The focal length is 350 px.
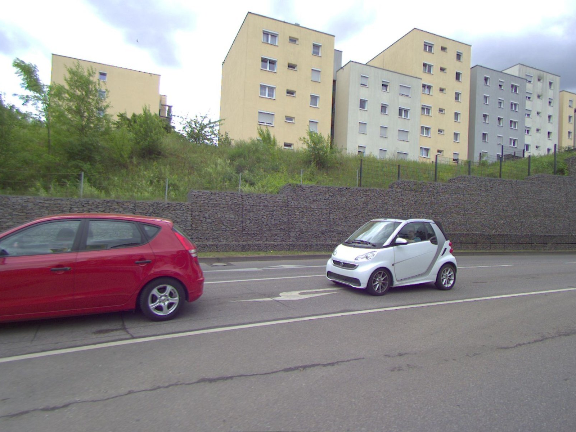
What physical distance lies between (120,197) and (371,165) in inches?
546

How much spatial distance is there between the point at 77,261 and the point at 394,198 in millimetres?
15048

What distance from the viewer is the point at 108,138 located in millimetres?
16215

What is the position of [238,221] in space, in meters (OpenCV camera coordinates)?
(-1.95, 0.21, 13.94)

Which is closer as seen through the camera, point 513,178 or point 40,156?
point 40,156

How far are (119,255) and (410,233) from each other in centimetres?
594

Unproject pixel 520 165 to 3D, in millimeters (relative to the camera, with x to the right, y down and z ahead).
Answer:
(14674, -3068, 22895)

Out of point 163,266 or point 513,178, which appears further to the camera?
point 513,178

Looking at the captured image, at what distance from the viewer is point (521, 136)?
187 ft

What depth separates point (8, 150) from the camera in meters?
12.0

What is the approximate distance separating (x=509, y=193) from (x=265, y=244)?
1494 centimetres

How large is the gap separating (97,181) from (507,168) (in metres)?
23.0

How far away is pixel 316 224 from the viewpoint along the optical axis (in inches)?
605

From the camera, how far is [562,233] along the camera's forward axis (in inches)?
829

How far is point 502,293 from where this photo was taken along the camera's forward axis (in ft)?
23.4

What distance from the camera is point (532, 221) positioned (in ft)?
67.6

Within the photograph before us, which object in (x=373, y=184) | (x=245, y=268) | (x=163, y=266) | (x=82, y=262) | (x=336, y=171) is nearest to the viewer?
(x=82, y=262)

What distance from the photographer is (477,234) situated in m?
18.6

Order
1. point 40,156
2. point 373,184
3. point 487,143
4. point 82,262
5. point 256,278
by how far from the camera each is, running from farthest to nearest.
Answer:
point 487,143
point 373,184
point 40,156
point 256,278
point 82,262

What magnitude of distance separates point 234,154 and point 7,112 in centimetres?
946

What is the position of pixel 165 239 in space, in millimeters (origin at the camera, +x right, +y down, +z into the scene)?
(-1777, 327, 5072)

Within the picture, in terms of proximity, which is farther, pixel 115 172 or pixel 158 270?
pixel 115 172

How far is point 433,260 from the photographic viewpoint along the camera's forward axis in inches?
305
